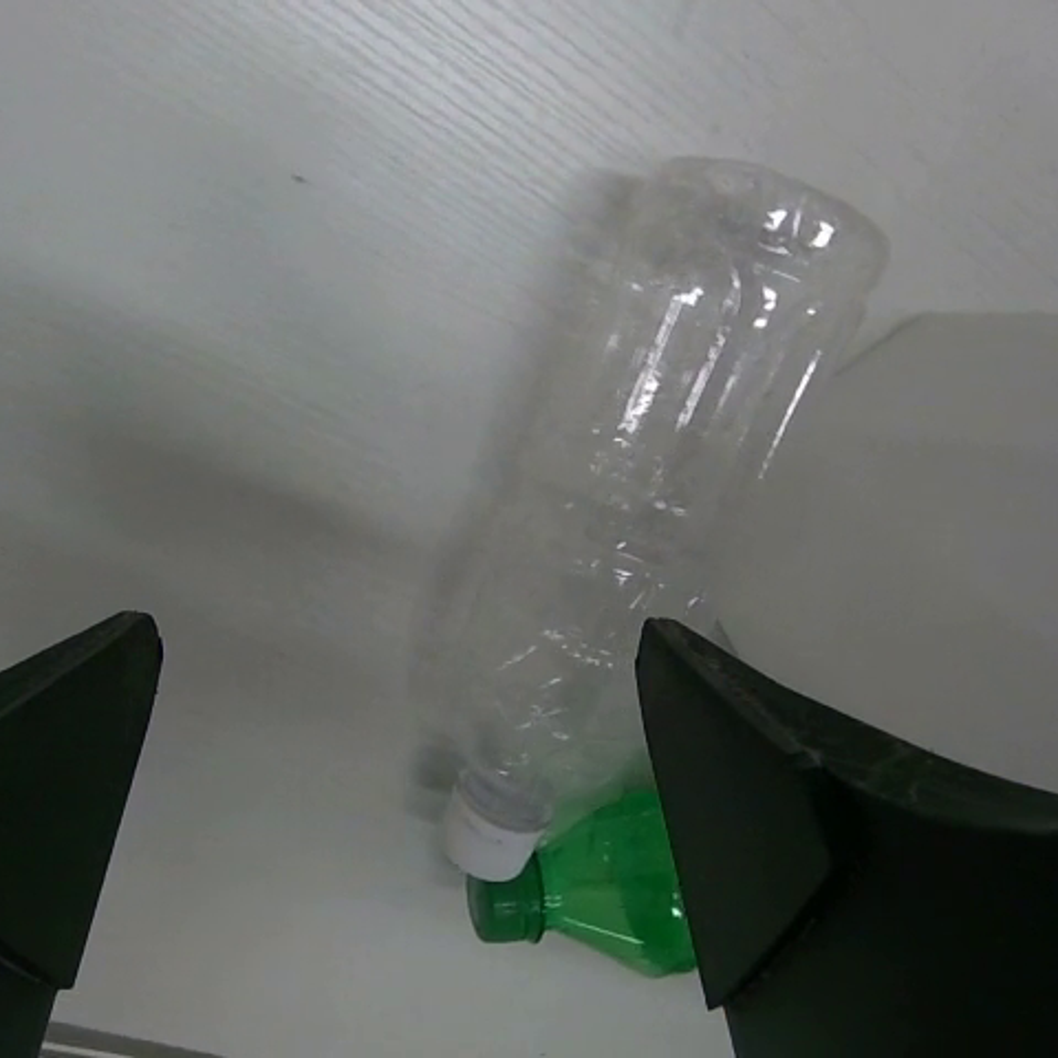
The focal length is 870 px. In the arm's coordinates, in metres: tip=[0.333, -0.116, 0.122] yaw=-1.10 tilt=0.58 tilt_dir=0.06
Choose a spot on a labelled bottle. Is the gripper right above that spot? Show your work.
Labelled bottle: pixel (633, 424)
Spot straight below the gripper: (313, 465)
Error right in the image: about 0.098 m
Error up in the image: about 0.006 m
Image right, in the arm's axes = (cos(yaw), sin(yaw)) = (cos(-1.10), sin(-1.10)) = (0.454, -0.891)
Image up, in the arm's axes = (-sin(yaw), cos(yaw)) = (0.891, 0.454)
Move = error right * image right + error up * image up = 0.098 * (0.454, -0.891) + 0.006 * (0.891, 0.454) = (0.050, -0.085) m
Target = tip + move = (0.333, -0.116) + (0.050, -0.085) = (0.383, -0.201) m
Distance to move = sqrt(0.050^2 + (-0.085)^2) = 0.099 m
Lined up (within 0.02 m)? 0.099 >= 0.02, so no
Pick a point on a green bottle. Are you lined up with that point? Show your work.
Green bottle: pixel (600, 887)
Spot straight below the gripper: (313, 465)
Error right in the image: about 0.080 m
Error up in the image: about -0.136 m
Image right, in the arm's axes = (cos(yaw), sin(yaw)) = (cos(-1.10), sin(-1.10)) = (0.454, -0.891)
Image up, in the arm's axes = (-sin(yaw), cos(yaw)) = (0.891, 0.454)
Move = error right * image right + error up * image up = 0.080 * (0.454, -0.891) + (-0.136) * (0.891, 0.454) = (-0.085, -0.133) m
Target = tip + move = (0.333, -0.116) + (-0.085, -0.133) = (0.248, -0.249) m
Distance to move = sqrt((-0.085)^2 + (-0.133)^2) = 0.158 m
Lined up (within 0.02 m)? 0.158 >= 0.02, so no
